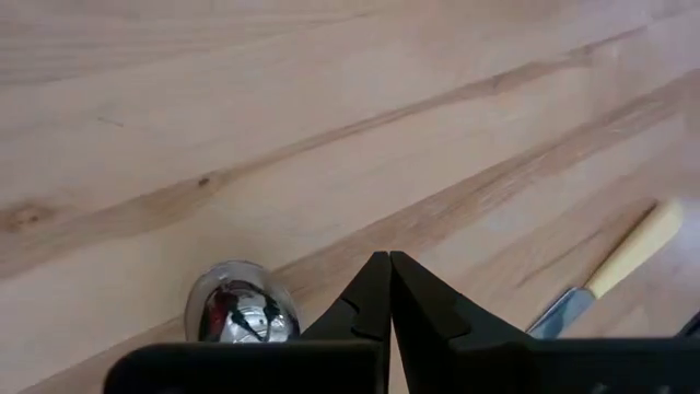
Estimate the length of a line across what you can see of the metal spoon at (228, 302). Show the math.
Actual size ≈ 3.9 cm
Endpoints: (187, 302), (293, 302)
Size in pixels = 293 - 187 = 106 px
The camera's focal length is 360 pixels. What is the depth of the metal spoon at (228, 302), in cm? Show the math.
Depth = focal length · actual size / size in pixels = 360 · 3.9 / 106 = 13.2 cm
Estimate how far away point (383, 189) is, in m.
0.17
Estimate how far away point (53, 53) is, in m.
0.12
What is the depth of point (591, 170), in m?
0.24
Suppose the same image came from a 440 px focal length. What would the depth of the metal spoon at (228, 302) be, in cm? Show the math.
Depth = focal length · actual size / size in pixels = 440 · 3.9 / 106 = 16.2 cm
